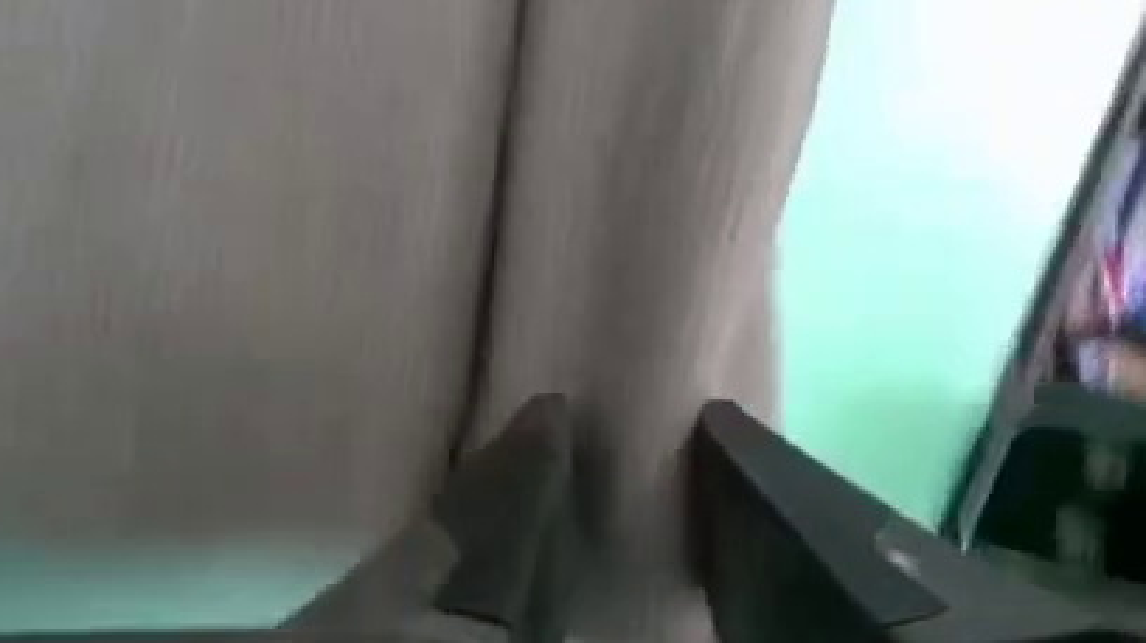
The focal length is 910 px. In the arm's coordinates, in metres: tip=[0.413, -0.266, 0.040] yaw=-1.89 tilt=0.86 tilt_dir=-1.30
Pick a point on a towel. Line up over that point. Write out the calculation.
Towel: pixel (610, 492)
Going straight down, the gripper lands at: (475, 437)
Gap right in the image: about -0.010 m (measured parallel to the ground, though from here the point appears right of the landing spot)
Gap up in the image: about -0.004 m
Image right, in the arm's axes = (cos(yaw), sin(yaw)) = (cos(-1.89), sin(-1.89)) = (-0.314, -0.949)
Image up, in the arm's axes = (-sin(yaw), cos(yaw)) = (0.949, -0.314)
Move = gap right * image right + gap up * image up = -0.010 * (-0.314, -0.949) + (-0.004) * (0.949, -0.314) = (-0.001, 0.011) m
New position = tip + move = (0.413, -0.266) + (-0.001, 0.011) = (0.412, -0.255) m
Distance to move = sqrt((-0.001)^2 + 0.011^2) = 0.011 m
Lined up to begin with (within 0.02 m)? 0.011 < 0.02, so yes
